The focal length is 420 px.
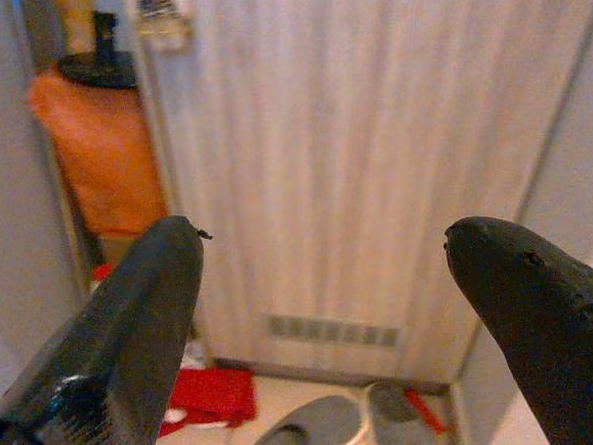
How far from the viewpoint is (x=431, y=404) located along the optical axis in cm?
85.3

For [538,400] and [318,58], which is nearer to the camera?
[538,400]

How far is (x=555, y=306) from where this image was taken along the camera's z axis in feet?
0.22

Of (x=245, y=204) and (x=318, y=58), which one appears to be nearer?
(x=318, y=58)

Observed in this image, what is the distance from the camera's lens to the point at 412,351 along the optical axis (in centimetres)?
79.3

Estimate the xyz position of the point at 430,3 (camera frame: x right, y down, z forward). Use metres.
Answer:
(0.146, -0.238, 0.441)

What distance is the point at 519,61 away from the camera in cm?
46.4

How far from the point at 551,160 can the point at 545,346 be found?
20.80 inches

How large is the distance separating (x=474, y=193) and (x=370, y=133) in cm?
17.1

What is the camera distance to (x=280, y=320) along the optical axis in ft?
2.58

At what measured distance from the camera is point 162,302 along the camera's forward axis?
7.4 cm

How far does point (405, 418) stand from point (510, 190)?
0.50m

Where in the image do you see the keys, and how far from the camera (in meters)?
(155, 5), 0.450 meters

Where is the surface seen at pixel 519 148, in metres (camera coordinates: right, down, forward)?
(0.287, -0.095, 0.523)

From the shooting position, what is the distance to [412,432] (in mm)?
785

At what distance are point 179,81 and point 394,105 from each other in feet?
0.90

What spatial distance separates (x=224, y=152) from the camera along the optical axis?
23.10 inches

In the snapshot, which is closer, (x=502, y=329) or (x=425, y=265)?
(x=502, y=329)
